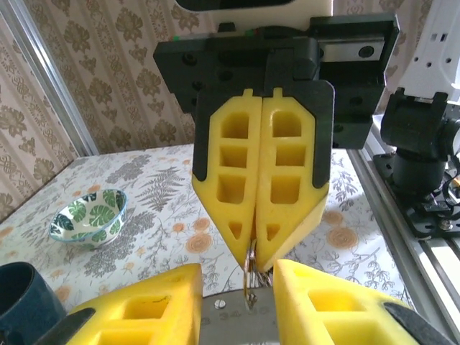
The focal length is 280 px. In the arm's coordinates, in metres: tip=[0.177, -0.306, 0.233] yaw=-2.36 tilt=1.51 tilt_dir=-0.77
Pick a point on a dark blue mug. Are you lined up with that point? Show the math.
Dark blue mug: at (31, 308)
Spot straight below the gripper: below the image
Gap right in the image: about -0.249 m
Gap up in the image: about 0.114 m
Image right, in the arm's axes = (cos(yaw), sin(yaw)) = (cos(-2.36), sin(-2.36)) = (-0.710, -0.704)
Image up, in the arm's axes = (-sin(yaw), cos(yaw)) = (0.704, -0.710)
Move = gap right * image right + gap up * image up = -0.249 * (-0.710, -0.704) + 0.114 * (0.704, -0.710) = (0.257, 0.094) m
Goal = tip + move = (0.177, -0.306) + (0.257, 0.094) = (0.434, -0.212) m
Length of the move = sqrt(0.257^2 + 0.094^2) = 0.274 m
Lined up (within 0.02 m)? 0.274 >= 0.02, so no
